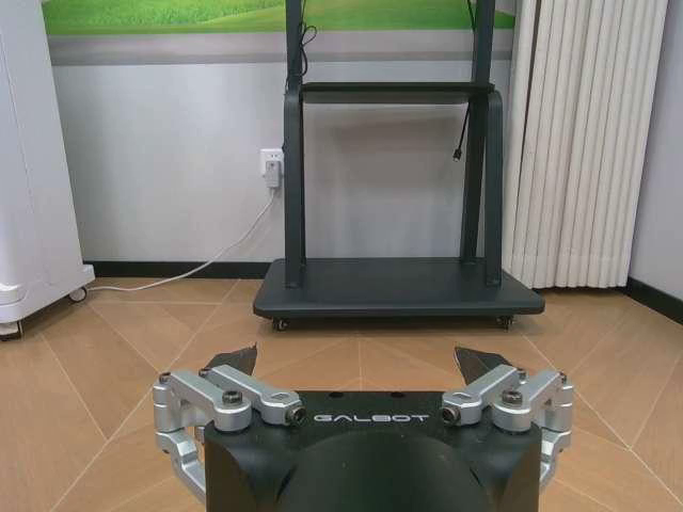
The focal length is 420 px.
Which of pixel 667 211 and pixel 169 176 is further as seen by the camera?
pixel 169 176

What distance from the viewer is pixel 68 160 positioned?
4.458 ft

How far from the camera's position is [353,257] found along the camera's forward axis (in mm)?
1369

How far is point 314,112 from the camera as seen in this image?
130.2 cm

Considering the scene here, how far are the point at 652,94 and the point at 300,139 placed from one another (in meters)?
0.96

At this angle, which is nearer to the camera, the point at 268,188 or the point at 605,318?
the point at 605,318

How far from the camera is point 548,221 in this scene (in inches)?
47.82

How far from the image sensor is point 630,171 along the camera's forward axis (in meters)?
1.17

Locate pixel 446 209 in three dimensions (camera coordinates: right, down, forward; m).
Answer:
(0.359, -0.165, 1.369)

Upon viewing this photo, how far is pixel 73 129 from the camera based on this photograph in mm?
1336

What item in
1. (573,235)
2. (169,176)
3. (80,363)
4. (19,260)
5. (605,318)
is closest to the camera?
(80,363)

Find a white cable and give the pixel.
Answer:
(201, 268)

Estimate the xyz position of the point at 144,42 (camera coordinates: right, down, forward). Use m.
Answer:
(-0.586, -0.665, 1.263)

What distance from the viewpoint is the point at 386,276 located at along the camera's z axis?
46.38 inches

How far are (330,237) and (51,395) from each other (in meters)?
0.88

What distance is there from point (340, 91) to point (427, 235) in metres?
0.58

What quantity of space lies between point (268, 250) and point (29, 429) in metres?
0.85

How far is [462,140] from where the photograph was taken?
120.4 centimetres
